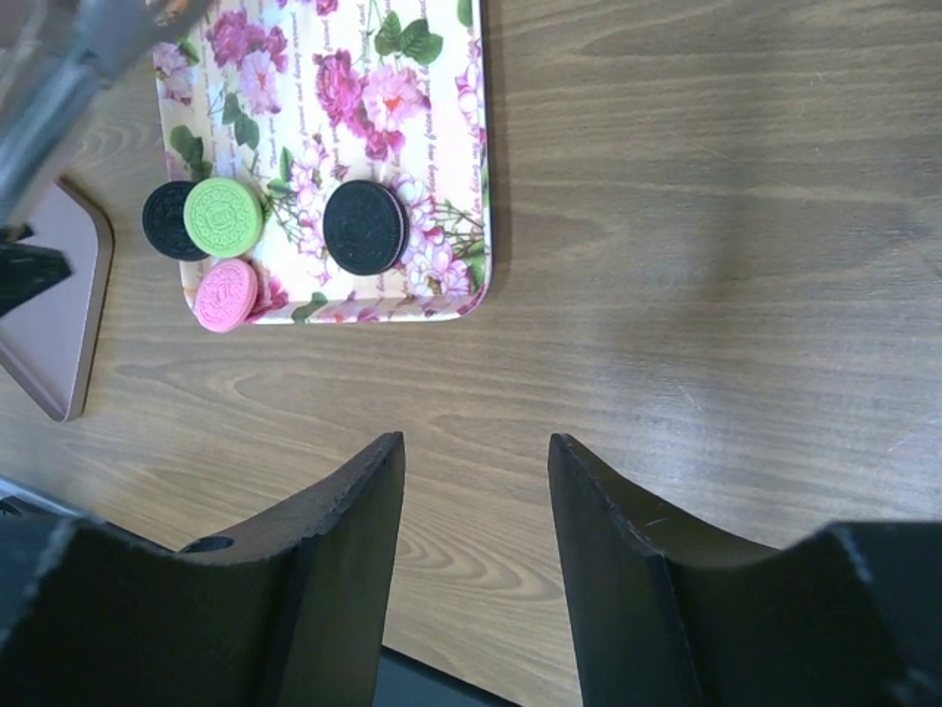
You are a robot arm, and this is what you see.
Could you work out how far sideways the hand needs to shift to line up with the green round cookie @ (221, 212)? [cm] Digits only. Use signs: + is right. -14.2
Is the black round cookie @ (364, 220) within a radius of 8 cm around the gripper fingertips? No.
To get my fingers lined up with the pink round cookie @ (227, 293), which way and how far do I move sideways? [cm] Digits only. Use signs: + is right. -14.3
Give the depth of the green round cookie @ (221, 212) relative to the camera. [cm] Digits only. 32.1
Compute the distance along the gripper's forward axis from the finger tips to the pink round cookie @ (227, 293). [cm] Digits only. 15.6
